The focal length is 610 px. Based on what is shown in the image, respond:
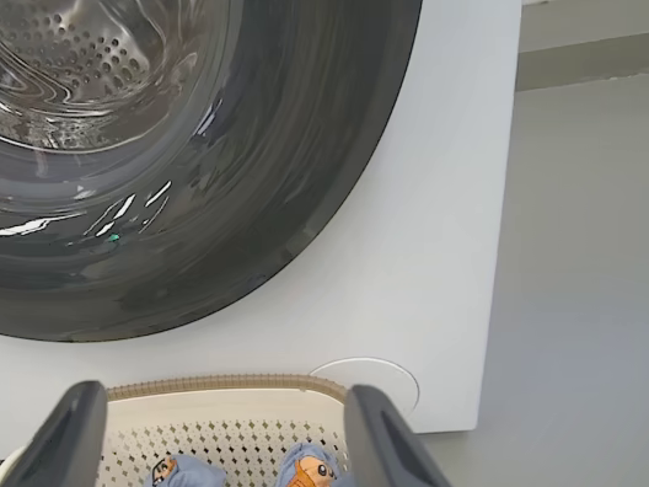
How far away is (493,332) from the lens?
2.316 feet

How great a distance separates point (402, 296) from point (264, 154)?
0.174 meters

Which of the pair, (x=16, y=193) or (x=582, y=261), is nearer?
(x=16, y=193)

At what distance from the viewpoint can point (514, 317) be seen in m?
0.725

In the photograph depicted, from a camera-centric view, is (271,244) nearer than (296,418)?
Yes

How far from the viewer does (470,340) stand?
20.12 inches

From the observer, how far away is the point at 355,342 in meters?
0.507

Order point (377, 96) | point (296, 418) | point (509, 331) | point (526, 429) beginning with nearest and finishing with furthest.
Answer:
point (377, 96), point (296, 418), point (526, 429), point (509, 331)

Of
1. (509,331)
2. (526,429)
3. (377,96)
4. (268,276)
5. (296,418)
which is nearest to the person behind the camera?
(377,96)

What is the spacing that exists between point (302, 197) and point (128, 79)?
15.0 cm

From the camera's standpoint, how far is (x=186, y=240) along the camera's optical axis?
397 mm

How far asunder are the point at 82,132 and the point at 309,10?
194mm

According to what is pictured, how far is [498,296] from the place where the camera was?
754mm

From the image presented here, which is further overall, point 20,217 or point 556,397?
point 556,397

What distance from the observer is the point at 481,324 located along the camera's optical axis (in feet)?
1.647

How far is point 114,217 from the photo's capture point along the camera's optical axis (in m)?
0.405

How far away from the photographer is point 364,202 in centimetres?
43.1

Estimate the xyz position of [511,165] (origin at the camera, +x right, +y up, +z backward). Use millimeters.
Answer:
(271, 112, -989)

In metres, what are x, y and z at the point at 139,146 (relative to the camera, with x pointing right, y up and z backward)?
(-0.126, 0.067, -0.417)

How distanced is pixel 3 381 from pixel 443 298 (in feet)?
1.277

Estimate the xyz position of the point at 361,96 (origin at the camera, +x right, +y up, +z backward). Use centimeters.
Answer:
(1.9, 7.7, -34.5)

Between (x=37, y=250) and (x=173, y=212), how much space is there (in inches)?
4.20

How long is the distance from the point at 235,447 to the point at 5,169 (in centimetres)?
30.2
